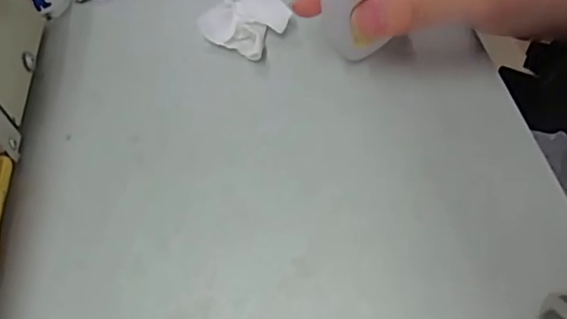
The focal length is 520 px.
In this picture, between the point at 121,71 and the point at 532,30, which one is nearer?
the point at 532,30

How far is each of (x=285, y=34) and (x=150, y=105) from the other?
0.259 feet

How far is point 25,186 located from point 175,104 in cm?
7.8

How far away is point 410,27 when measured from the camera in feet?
0.763

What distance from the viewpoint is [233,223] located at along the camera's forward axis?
217 millimetres

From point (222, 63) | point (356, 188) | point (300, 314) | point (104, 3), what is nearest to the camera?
point (300, 314)

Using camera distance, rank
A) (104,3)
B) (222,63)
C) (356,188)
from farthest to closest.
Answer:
(104,3), (222,63), (356,188)

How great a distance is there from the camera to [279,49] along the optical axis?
271 millimetres

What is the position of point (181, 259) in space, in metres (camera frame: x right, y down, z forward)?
(-0.041, 0.040, 0.209)

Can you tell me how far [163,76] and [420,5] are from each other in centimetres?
13.2

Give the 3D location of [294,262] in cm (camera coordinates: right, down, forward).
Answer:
(0.4, 4.0, 20.3)

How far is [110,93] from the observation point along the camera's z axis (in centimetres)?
26.8

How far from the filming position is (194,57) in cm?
27.4

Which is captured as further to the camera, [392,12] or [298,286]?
[392,12]

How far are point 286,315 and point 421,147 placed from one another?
9.3 cm

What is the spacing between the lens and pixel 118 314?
197 mm

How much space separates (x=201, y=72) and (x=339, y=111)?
0.077 metres

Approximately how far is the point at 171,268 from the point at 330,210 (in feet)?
0.224

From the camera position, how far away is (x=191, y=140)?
0.247m

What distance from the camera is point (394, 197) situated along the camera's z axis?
21.6 cm

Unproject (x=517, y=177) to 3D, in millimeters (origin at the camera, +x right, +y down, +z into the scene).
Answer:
(94, 7, 211)

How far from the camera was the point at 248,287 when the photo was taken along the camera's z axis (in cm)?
19.9
